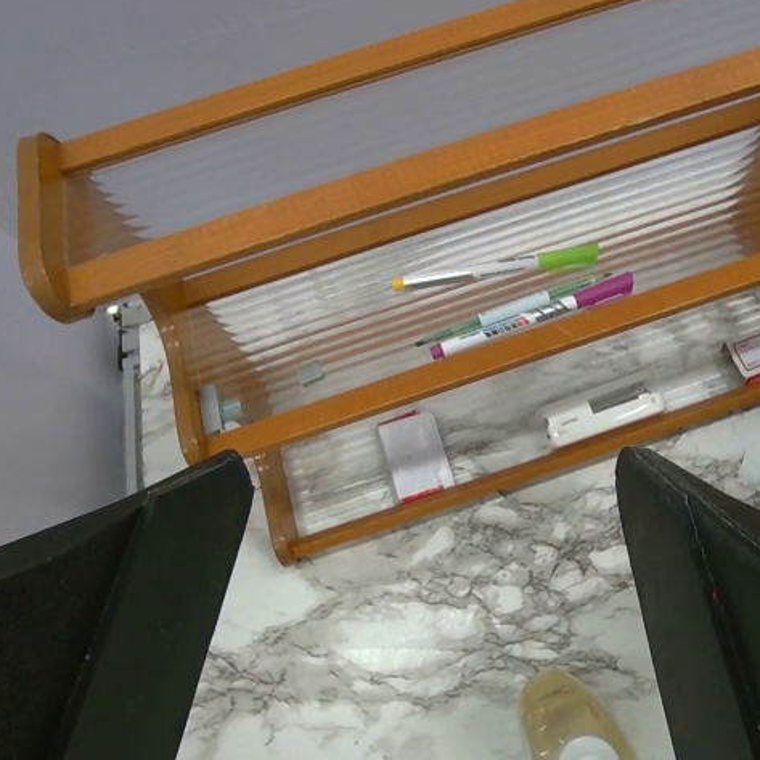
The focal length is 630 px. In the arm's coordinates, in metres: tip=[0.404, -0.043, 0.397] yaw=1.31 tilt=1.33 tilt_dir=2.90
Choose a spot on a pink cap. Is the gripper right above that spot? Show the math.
Pink cap: at (622, 285)
Spot straight below the gripper: (494, 621)
Offset right in the image ≈ 0.097 m
Offset up in the image ≈ 0.190 m
Image right, in the arm's axes = (cos(yaw), sin(yaw)) = (cos(1.31), sin(1.31)) = (0.258, 0.966)
Image up, in the arm's axes = (-sin(yaw), cos(yaw)) = (-0.966, 0.258)
Move = offset right × image right + offset up × image up = 0.097 × (0.258, 0.966) + 0.190 × (-0.966, 0.258) = (-0.159, 0.143) m
Target = tip + move = (0.404, -0.043) + (-0.159, 0.143) = (0.245, 0.100) m
Length of the move = √((-0.159)² + 0.143²) = 0.214 m
Lined up (within 0.02 m)? 0.214 ≥ 0.02, so no
